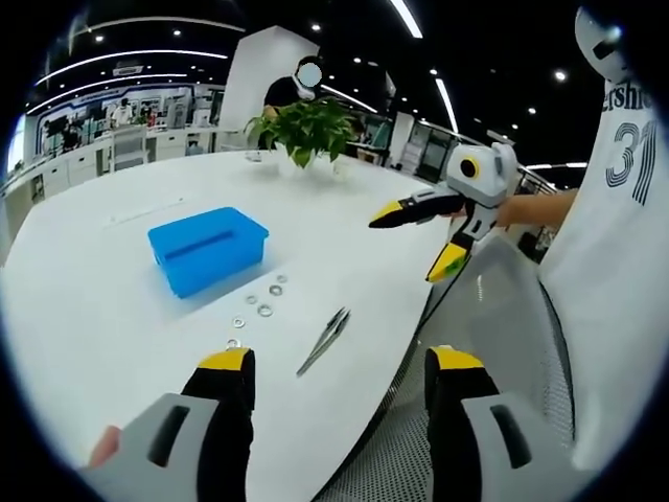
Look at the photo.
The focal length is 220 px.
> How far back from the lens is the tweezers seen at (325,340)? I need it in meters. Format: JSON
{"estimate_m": 0.248}
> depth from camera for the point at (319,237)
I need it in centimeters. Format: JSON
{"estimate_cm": 45.8}
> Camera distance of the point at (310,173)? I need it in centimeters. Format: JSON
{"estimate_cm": 94.5}
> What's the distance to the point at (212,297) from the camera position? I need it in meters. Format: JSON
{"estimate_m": 0.252}
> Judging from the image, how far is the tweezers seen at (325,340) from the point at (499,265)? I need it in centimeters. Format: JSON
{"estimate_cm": 28.9}
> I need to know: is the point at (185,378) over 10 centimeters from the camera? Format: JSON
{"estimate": true}
